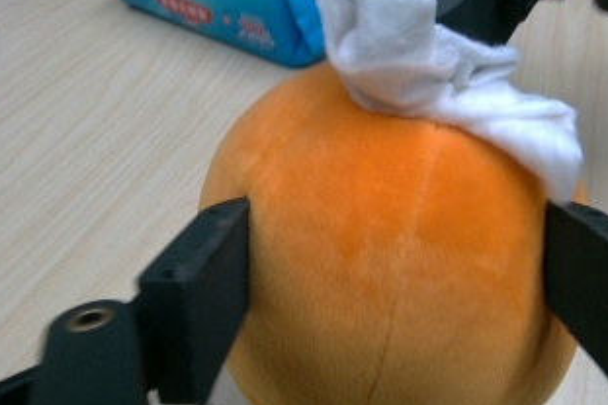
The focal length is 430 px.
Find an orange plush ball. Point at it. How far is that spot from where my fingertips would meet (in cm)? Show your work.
Where the fingertips would meet: pixel (395, 224), depth ~ 11.4 cm
Orange plush ball: pixel (403, 337), depth ~ 7.3 cm
Forward = object depth - fingertip depth = 7.3 - 11.4 = -4.1 cm
Right of the fingertips ~ -0.2 cm
Down from the fingertips ~ 1.7 cm
Straight-line distance = sqrt(forward**2 + right**2 + down**2) = sqrt((-4.1)**2 + (-0.2)**2 + 1.7**2) = 4.4 cm
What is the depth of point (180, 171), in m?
0.236
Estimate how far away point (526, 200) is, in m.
0.084
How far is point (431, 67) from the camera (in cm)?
8.4
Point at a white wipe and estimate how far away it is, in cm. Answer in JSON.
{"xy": [419, 73], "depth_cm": 8.5}
